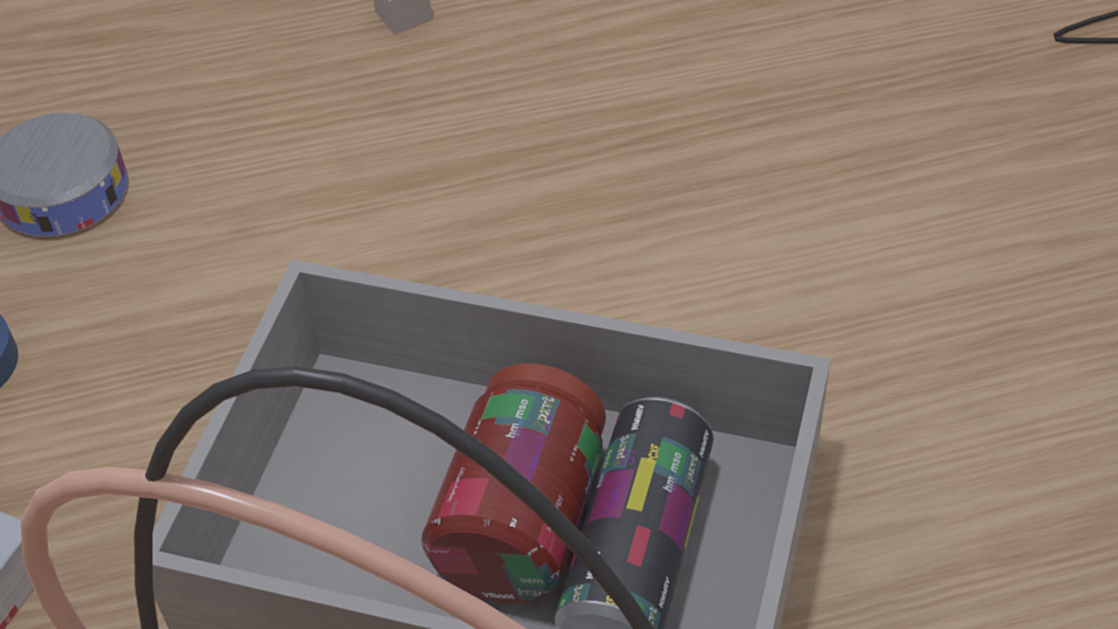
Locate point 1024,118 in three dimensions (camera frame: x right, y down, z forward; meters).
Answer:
(0.304, -0.128, 1.047)

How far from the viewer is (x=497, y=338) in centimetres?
88.1

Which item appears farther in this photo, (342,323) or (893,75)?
(893,75)

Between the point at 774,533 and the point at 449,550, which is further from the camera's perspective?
the point at 774,533

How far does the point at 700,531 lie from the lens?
2.786 ft

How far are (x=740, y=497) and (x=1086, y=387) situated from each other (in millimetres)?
212

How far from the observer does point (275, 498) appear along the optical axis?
874 mm

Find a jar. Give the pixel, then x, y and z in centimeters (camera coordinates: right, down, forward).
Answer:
[488, 516], at (-3.4, 9.7, 77.2)

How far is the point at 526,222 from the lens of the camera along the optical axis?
3.297 ft

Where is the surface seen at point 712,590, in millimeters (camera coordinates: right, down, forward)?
(79, 142, 826)

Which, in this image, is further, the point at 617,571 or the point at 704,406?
the point at 704,406

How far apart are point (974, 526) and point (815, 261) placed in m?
0.202

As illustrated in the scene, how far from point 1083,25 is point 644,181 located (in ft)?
1.098

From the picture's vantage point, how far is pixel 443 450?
89.0cm

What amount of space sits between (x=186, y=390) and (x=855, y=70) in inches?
19.33

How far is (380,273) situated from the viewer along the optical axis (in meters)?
0.982

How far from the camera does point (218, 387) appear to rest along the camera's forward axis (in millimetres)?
487

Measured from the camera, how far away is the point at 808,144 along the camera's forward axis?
40.92 inches
